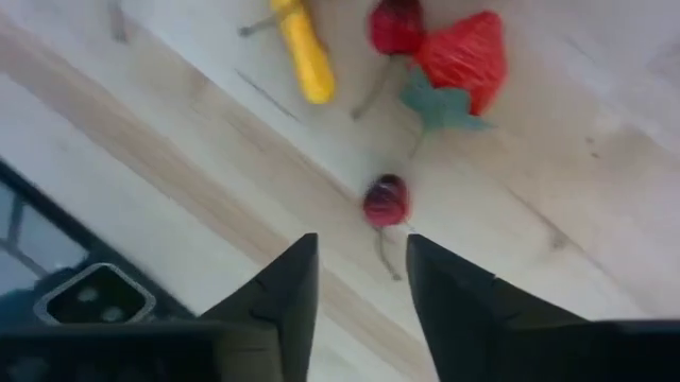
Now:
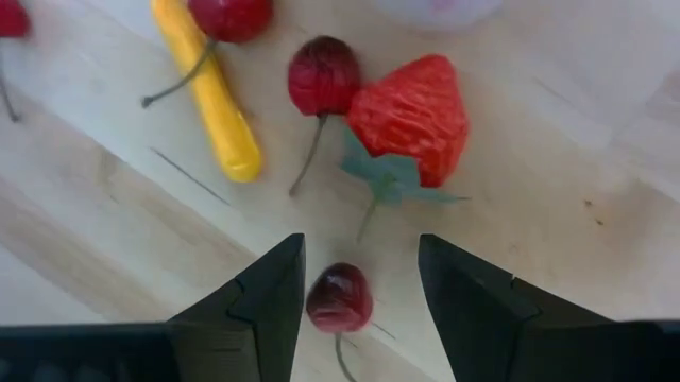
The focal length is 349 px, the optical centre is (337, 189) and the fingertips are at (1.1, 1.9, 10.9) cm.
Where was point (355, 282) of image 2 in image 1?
[402, 188]
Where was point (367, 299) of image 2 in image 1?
[408, 202]
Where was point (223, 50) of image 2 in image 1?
out of view
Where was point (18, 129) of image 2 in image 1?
[121, 47]
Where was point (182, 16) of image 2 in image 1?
out of view
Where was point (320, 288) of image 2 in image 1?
[375, 190]
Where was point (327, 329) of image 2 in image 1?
[376, 221]
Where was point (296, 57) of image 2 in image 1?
[380, 5]
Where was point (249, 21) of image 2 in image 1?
out of view
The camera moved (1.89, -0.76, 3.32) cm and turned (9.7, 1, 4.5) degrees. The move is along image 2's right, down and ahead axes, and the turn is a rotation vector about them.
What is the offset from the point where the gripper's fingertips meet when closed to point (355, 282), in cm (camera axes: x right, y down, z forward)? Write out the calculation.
In image 1: (402, 188)
Lens distortion: small
Corrected for the turn = (402, 188) rotated by (-9.7, -1, -4.5) degrees = (399, 243)
Shift in x = 399 - 355 = 44 px
Pixels from centre = 399 - 337 = 62 px
Depth = (focal length · move right - pixels from centre · move ahead) / shift = (349 · 1.89 - 62 · 3.32) / 44 = (659.61 - 205.84) / 44 = 453.77 / 44 = 10.3 cm
Right of the camera = (x - centre x) · depth / focal length = (355 - 337) · 10.3 / 349 = 0.5 cm
Down from the camera = (y - centre y) · depth / focal length = (282 - 189) · 10.3 / 349 = 2.7 cm
From the fingertips = (right, down, depth) - fingertips = (0.5, 2.7, 10.3) - (1.1, 1.9, 10.9) = (-0.6, 0.8, -0.6) cm
Would closing now pinch that exact spot? yes
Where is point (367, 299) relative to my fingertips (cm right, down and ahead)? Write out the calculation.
In image 1: (408, 202)
Lens distortion: small
Corrected for the turn = (408, 202) rotated by (-9.7, -1, -4.5) degrees = (406, 256)
Shift in y = 256 - 299 = -43 px
Pixels from centre = 256 - 189 = 67 px
Depth = (focal length · move down - pixels from centre · move ahead) / shift = (349 · (-0.76) - 67 · 3.32) / (-43) = (-265.24 - 222.44) / (-43) = -487.68 / (-43) = 11.3 cm
Right of the camera = (x - centre x) · depth / focal length = (367 - 337) · 11.3 / 349 = 1.0 cm
Down from the camera = (y - centre y) · depth / focal length = (299 - 189) · 11.3 / 349 = 3.6 cm
From the fingertips = (right, down, depth) - fingertips = (1.0, 3.6, 11.3) - (1.1, 1.9, 10.9) = (-0.1, 1.7, 0.4) cm
Would closing now pinch that exact spot? maybe
